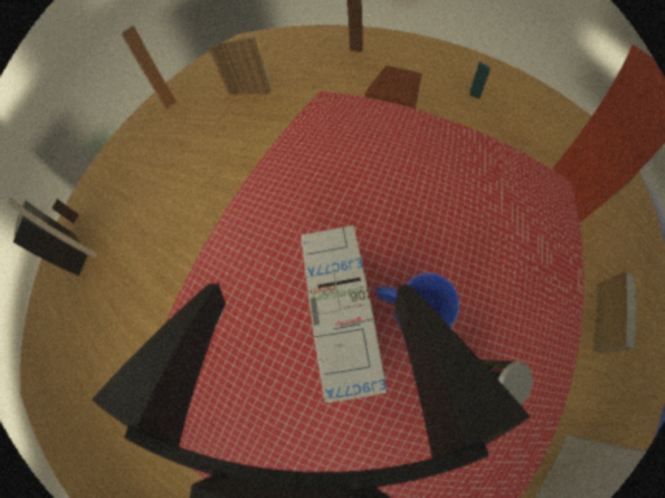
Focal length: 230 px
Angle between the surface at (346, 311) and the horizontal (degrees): 0
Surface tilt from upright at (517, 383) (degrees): 90
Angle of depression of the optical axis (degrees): 67
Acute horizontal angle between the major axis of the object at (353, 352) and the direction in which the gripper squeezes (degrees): 81
